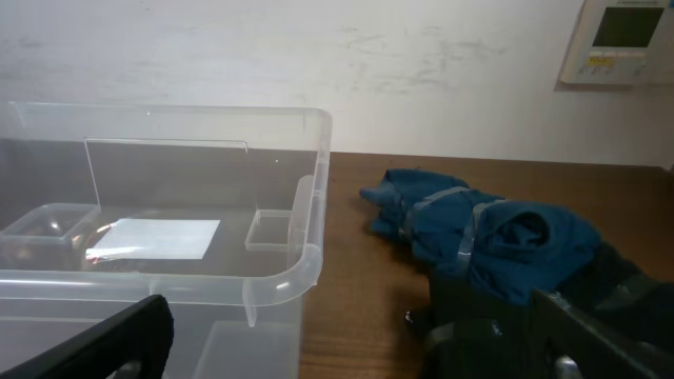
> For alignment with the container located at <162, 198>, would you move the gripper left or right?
left
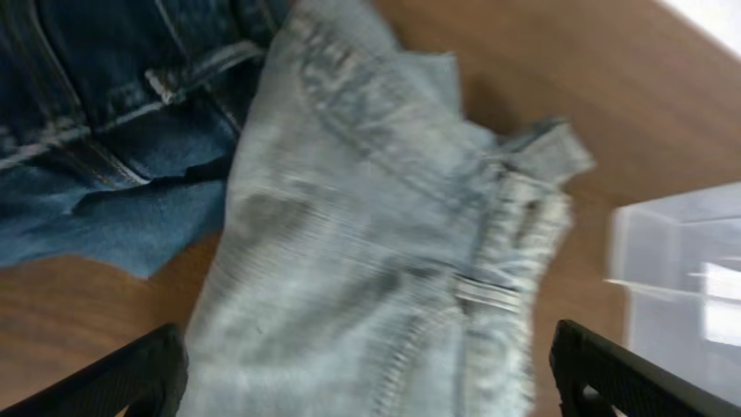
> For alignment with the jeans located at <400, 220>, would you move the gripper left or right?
right
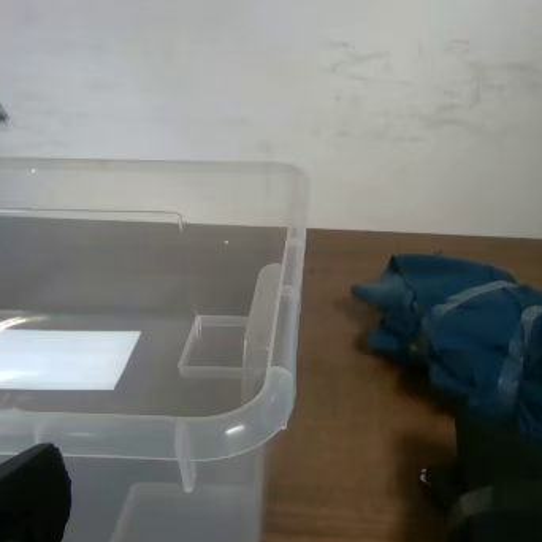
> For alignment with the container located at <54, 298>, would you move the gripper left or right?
left
